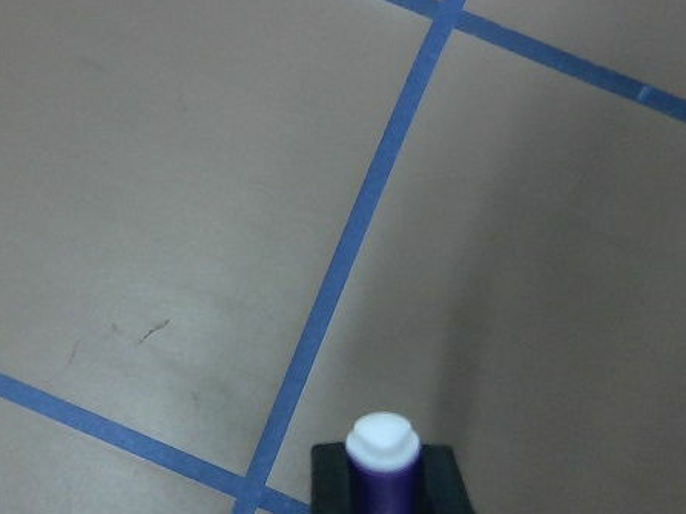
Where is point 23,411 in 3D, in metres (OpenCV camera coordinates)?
(-0.148, 0.072, 0.329)

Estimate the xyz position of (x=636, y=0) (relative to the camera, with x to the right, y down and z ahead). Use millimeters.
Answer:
(139, -122, 337)

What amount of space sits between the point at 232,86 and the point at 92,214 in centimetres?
8.9

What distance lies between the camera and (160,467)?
33.0cm

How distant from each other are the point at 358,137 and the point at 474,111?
56 mm

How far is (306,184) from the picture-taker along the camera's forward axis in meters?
0.333

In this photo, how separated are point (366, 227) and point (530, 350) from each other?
0.312 feet

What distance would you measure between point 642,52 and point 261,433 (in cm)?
25.3

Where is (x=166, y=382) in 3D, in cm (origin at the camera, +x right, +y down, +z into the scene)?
(-8.2, 5.8, 33.1)

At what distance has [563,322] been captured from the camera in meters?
0.334

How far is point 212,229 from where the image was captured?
33.2 cm

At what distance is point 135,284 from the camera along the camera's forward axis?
0.331 m

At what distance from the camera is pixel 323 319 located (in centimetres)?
33.3

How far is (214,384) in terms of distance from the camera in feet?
1.086

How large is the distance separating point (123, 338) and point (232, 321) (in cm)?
5.1

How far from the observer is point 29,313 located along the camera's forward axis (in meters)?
0.330

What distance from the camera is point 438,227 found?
334 millimetres

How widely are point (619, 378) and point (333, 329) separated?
0.134m
